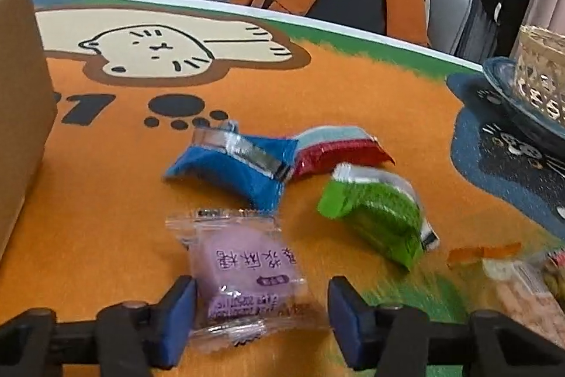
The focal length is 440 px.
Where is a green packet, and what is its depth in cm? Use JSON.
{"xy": [377, 211], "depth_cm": 18.6}
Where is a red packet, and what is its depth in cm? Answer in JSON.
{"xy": [342, 150], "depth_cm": 23.7}
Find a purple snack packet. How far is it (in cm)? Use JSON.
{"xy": [248, 270], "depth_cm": 14.8}
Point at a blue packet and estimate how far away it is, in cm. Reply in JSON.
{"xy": [231, 167], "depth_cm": 20.3}
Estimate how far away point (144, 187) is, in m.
0.217
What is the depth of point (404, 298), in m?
0.182
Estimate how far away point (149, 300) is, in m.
0.166
